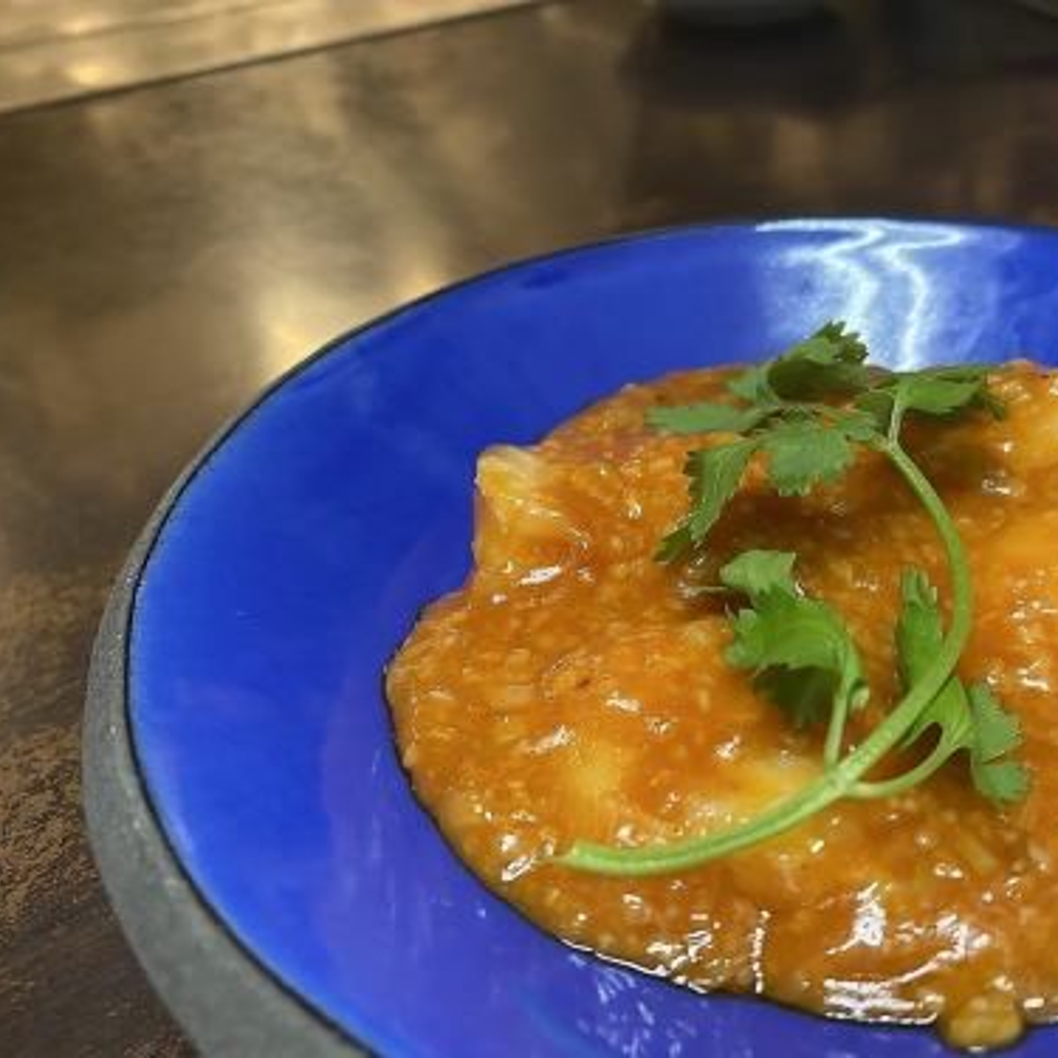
Query: Not the pixel distance, the real one: how far is the surface at column 782, row 712 from the surface at column 859, row 898? Roughly is fine. Use a full sentence.
Result: Measured in 3D, the distance from the surface at column 782, row 712 to the surface at column 859, row 898 is 1 in.
Query: I'd like the distance from the camera to the green herb stem. Roughly is fine. Use a full sentence.
Result: In this image, the depth of the green herb stem is roughly 12 in.
Query: How much distance separates the camera from the cilantro sprig? Roughly is fine. Use a full sentence.
Result: From the viewpoint of this photo, the cilantro sprig is 12 in away.
Query: Quick one: depth of the surface at column 607, row 768? Roughly is fine. Use a full sentence.
Result: The depth of the surface at column 607, row 768 is 13 in.
Query: how far away is the surface at column 782, row 712 from the camera in this shot
Roughly is fine. Use a full sentence.
Result: The camera sees the surface at column 782, row 712 at a depth of 13 in.
